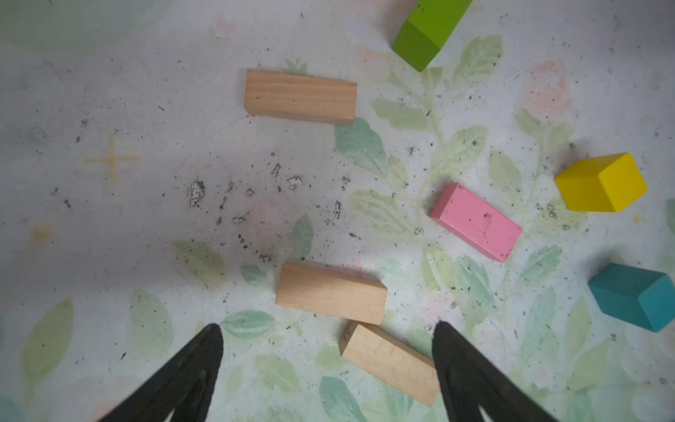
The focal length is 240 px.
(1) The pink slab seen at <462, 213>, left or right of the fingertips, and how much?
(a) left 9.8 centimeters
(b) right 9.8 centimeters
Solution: b
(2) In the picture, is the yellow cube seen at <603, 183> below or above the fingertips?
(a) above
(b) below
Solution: a
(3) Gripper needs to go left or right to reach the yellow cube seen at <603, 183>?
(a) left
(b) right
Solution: b
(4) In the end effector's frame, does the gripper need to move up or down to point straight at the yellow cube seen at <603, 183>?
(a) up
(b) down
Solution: a
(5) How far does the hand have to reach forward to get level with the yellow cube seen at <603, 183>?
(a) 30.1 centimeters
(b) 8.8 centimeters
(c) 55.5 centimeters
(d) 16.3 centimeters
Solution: b
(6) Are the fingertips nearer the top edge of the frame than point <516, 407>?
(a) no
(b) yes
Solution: b
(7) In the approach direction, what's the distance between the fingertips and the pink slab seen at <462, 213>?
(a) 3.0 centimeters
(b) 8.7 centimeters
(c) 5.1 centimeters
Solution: b
